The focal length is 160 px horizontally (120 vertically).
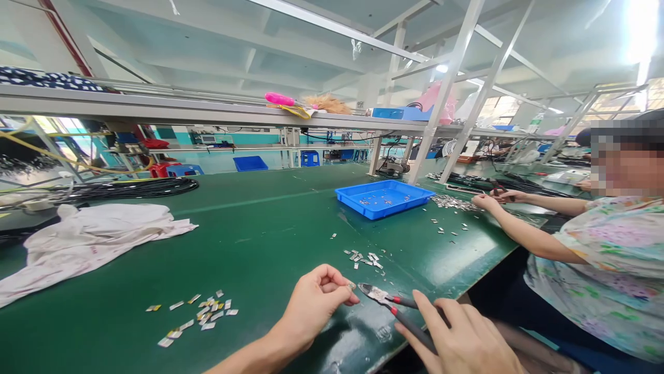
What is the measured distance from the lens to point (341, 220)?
21.64 inches

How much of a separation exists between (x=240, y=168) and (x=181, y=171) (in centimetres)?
81.0

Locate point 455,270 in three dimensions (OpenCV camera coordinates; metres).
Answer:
(0.274, 0.249, 0.358)

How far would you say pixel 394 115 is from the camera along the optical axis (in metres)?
0.681

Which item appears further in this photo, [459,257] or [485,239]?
[485,239]

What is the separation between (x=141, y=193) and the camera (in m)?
0.740

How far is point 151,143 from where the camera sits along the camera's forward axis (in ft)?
7.557

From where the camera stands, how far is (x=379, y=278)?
33.4cm

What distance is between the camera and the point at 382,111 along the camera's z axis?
0.688 metres

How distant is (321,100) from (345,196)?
1.488 ft

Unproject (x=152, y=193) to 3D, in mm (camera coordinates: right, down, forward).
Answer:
(-813, 41, 721)

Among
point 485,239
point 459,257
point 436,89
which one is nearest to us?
point 459,257

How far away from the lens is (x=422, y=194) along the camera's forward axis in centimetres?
74.0

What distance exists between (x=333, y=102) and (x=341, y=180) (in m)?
0.562

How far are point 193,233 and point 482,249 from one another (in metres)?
0.808

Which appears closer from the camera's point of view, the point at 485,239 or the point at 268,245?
the point at 268,245

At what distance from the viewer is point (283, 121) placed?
487 mm

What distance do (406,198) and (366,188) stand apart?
193 millimetres

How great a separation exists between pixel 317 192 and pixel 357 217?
11.63 inches

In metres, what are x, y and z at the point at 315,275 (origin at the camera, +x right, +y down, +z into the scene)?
(-0.026, 0.177, 0.239)

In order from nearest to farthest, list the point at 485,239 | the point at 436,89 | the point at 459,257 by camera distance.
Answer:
the point at 459,257 → the point at 485,239 → the point at 436,89

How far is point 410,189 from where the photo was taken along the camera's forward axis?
806 millimetres
